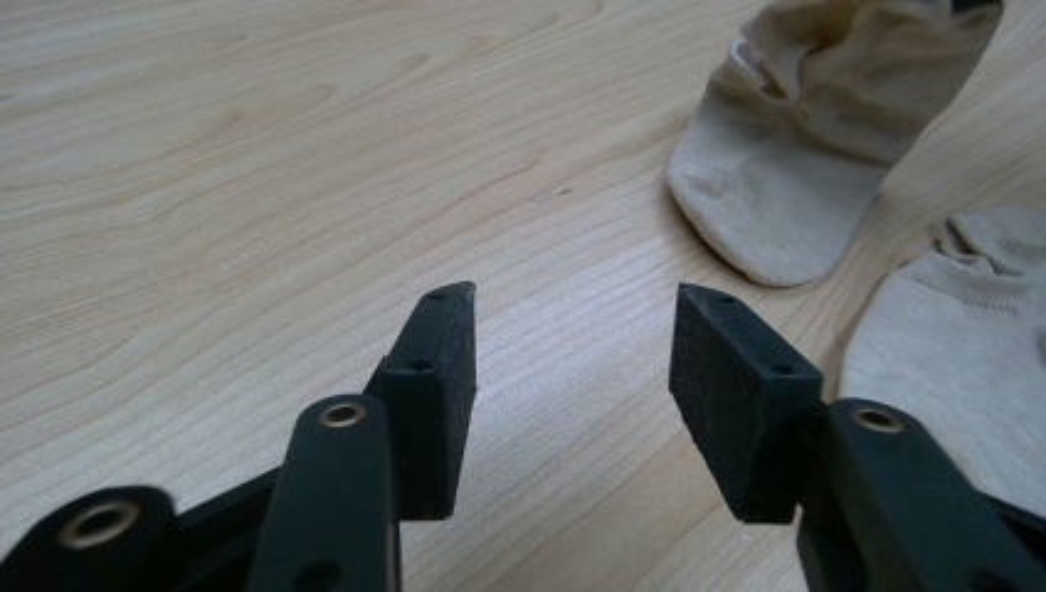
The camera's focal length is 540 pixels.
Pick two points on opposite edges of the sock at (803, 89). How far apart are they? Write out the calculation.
Physical size: about 7.4 cm
Opposite edges: (736, 42), (899, 158)
Size in pixels = sqrt((899 - 736)^2 + (158 - 42)^2) = 200 px
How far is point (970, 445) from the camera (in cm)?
15.5
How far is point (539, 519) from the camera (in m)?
0.139
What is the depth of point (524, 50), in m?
0.275
